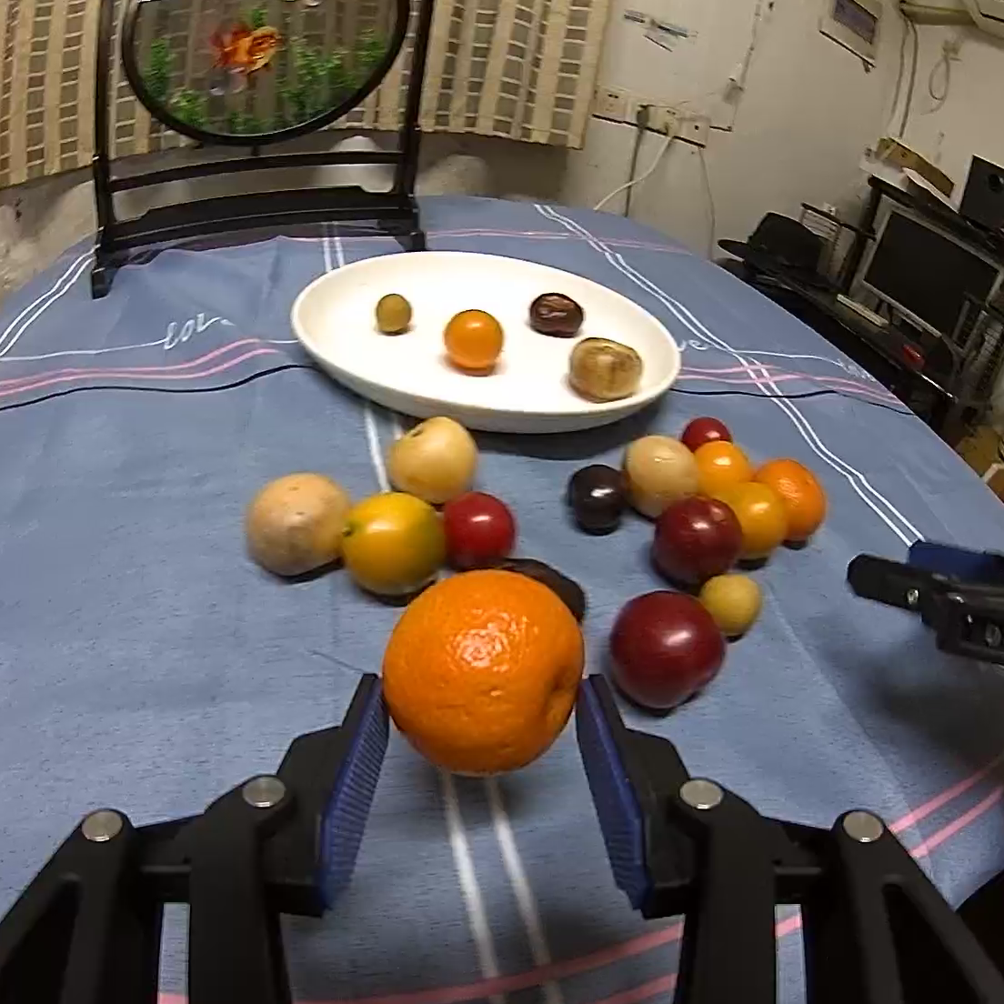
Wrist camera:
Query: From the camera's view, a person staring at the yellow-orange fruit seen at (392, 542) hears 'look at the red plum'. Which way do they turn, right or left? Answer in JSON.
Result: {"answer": "right"}
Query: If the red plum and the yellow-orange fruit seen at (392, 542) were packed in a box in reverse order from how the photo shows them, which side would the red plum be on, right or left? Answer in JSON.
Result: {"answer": "left"}
